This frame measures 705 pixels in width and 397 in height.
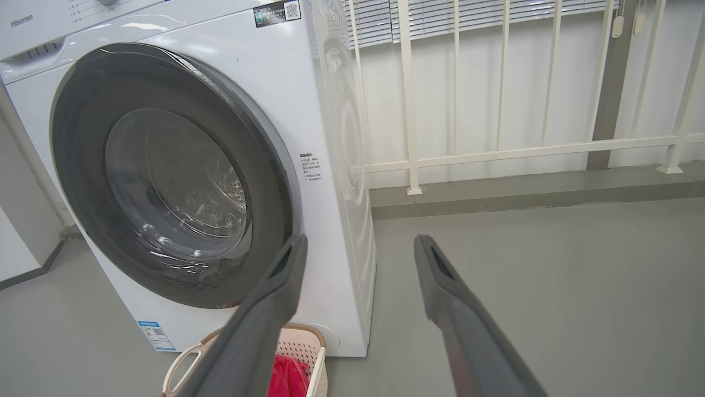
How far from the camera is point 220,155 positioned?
48.5 cm

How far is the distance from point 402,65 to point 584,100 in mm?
797

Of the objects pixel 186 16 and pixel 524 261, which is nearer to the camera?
pixel 186 16

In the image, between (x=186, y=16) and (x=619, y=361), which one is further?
(x=619, y=361)

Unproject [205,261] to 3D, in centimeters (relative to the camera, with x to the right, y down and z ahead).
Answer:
(-29.9, 13.2, 55.5)

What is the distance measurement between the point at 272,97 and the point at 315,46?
10.0 cm

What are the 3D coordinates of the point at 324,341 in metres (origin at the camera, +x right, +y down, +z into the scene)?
(-0.052, 0.284, 0.532)

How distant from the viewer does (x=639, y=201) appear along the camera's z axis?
1025 mm

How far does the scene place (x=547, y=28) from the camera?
1074 mm

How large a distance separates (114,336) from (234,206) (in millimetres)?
729

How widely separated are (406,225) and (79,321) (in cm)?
128.2

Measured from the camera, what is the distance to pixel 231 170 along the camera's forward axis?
49.2 centimetres

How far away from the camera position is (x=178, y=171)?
21.22 inches

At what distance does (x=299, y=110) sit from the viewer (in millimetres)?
420

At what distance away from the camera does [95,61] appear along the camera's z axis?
0.37 meters

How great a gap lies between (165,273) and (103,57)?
0.40 meters

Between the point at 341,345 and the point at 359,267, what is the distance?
0.18 meters

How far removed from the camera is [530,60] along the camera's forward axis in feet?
3.69

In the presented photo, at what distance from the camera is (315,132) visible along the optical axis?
0.43m

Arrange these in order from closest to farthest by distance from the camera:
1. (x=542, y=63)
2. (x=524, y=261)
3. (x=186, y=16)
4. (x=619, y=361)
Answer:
(x=186, y=16) → (x=619, y=361) → (x=524, y=261) → (x=542, y=63)

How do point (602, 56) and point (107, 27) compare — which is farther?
point (602, 56)

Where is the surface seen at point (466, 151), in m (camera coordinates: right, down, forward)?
(0.561, -0.220, 1.311)

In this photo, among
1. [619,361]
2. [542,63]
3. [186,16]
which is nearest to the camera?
[186,16]
